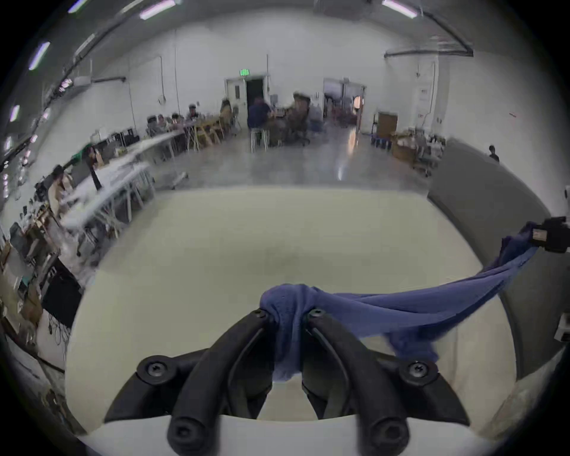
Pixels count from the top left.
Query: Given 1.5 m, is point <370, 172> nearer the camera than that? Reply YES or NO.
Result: NO
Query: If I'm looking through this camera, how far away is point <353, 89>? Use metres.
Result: About 4.6 m
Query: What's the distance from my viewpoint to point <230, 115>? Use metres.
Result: About 4.2 m
